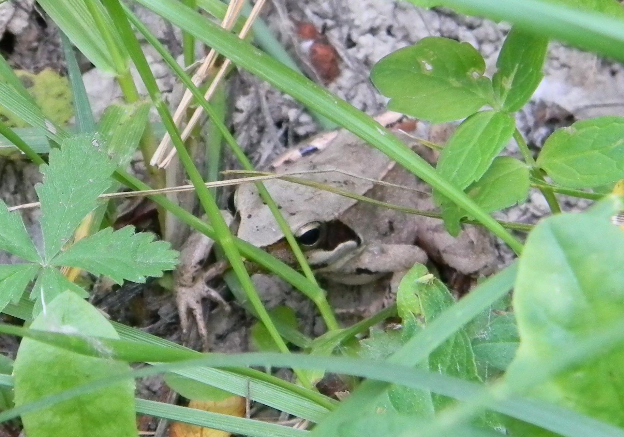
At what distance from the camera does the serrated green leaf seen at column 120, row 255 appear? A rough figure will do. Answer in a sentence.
The serrated green leaf seen at column 120, row 255 is at a depth of 4 in.
